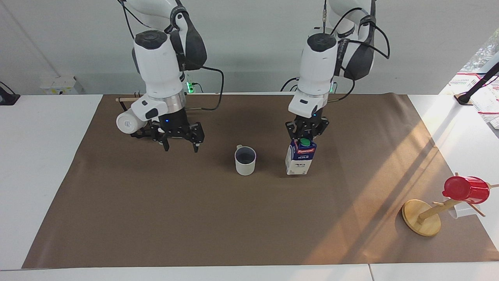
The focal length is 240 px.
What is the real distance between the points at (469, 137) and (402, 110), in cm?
30.8
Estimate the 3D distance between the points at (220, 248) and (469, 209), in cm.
80.3
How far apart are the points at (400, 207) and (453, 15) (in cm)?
150.7
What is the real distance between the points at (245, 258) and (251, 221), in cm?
12.5
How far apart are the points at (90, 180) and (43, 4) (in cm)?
122.4
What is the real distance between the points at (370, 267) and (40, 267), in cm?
106.6
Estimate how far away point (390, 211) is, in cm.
89.9
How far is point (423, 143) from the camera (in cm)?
108.7
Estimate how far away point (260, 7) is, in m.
1.49
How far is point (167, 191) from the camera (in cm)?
92.5
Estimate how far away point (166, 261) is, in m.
0.79
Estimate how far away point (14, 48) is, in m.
1.65
